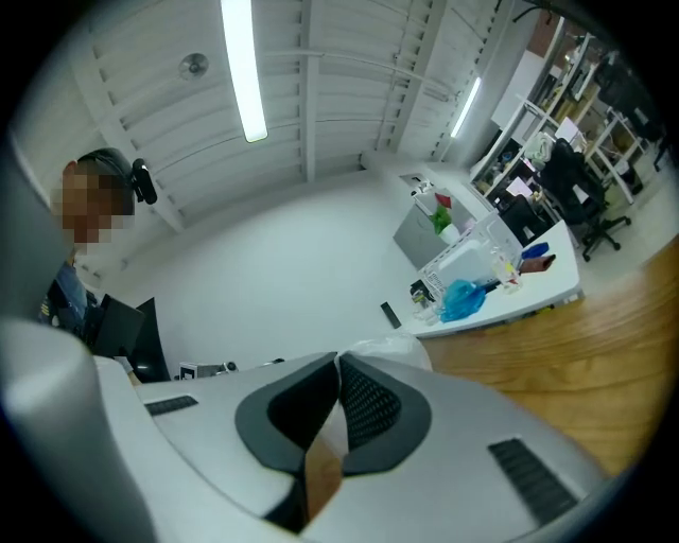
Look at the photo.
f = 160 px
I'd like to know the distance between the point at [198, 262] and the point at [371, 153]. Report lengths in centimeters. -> Roughly 257.1 cm.
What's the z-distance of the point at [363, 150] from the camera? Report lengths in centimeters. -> Somewhere near 199.8 cm.
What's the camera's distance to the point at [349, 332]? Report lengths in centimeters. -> Roughly 117.6 cm.
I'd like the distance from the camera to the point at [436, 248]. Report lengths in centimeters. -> Roughly 115.8 cm.
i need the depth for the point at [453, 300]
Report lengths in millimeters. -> Maybe 586 mm.
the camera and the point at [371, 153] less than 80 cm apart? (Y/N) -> N
